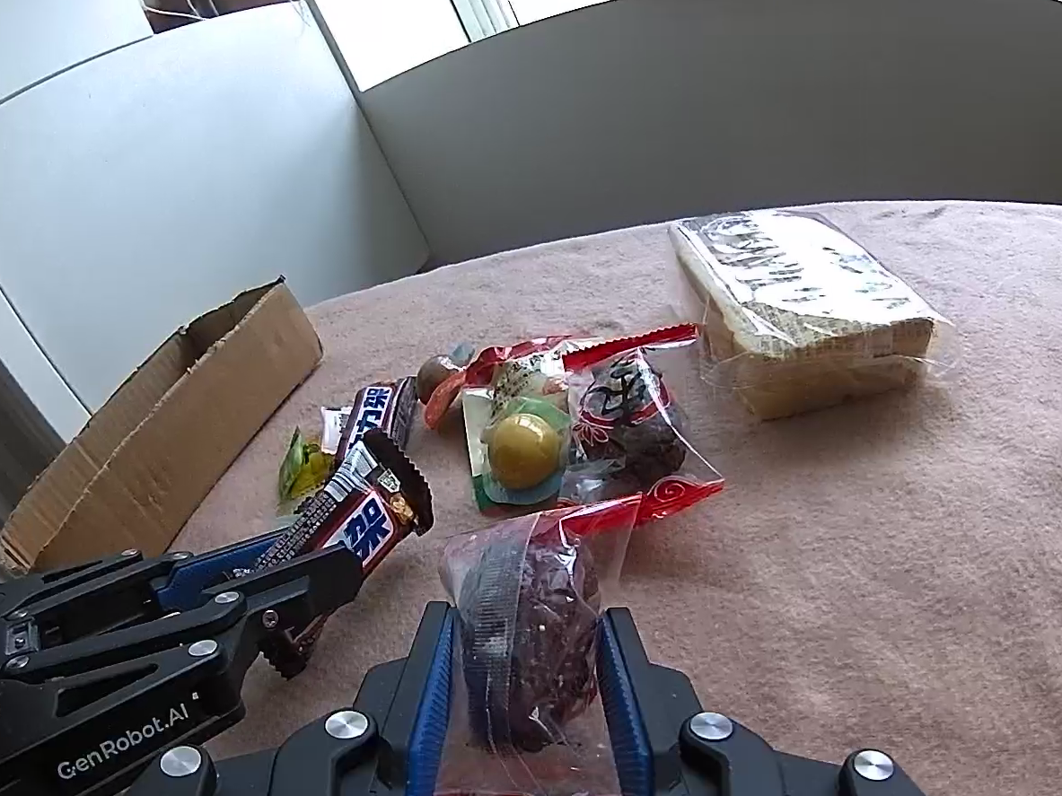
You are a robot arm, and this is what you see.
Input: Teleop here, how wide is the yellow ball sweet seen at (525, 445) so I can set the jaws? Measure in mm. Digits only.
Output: 26
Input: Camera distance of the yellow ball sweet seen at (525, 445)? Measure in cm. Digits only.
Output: 19
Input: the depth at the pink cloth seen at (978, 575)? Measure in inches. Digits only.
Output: 4
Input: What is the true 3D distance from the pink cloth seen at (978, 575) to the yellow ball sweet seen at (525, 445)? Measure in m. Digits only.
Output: 0.15
